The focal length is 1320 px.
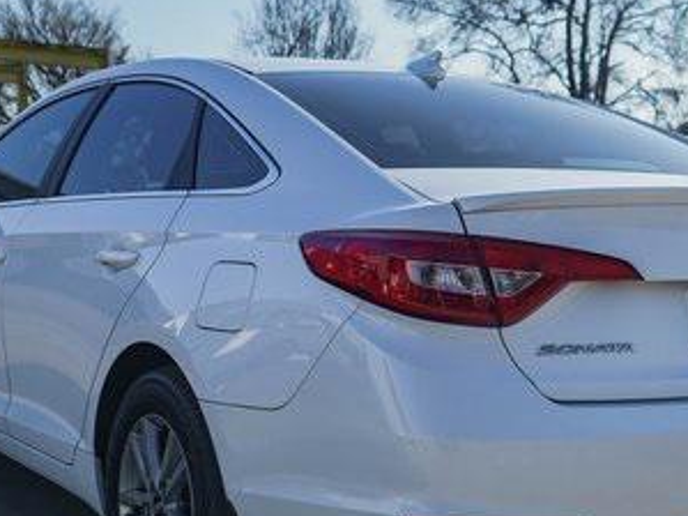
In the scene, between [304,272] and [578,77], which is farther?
[578,77]

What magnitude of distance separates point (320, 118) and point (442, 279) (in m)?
0.86

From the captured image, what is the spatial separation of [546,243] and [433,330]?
1.02 feet

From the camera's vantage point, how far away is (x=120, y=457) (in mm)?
3695

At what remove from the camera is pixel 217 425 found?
320 centimetres

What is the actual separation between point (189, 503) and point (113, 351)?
0.55 metres

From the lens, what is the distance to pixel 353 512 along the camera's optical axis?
2.85 m

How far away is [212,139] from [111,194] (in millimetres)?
524

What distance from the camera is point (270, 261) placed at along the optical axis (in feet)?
10.3

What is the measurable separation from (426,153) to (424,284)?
2.24ft

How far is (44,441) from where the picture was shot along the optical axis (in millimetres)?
4269

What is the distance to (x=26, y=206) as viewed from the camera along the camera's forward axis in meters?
4.65

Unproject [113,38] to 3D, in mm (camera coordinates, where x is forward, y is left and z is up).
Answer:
(51362, 8800, 8426)

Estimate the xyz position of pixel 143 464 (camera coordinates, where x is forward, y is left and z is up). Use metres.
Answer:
(3.64, 0.54, -0.56)

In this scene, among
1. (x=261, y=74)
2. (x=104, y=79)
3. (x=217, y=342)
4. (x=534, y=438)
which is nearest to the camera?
(x=534, y=438)

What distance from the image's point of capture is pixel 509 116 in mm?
3946

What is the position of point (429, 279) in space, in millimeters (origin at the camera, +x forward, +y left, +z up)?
(2795, -181, -46)

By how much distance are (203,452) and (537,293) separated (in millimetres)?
974

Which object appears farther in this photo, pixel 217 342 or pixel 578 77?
pixel 578 77

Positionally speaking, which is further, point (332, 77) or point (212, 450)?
point (332, 77)

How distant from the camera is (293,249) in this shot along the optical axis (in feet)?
10.1

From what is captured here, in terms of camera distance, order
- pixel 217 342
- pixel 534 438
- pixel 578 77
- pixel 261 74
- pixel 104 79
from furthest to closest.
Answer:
pixel 578 77 → pixel 104 79 → pixel 261 74 → pixel 217 342 → pixel 534 438

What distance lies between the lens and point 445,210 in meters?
2.85
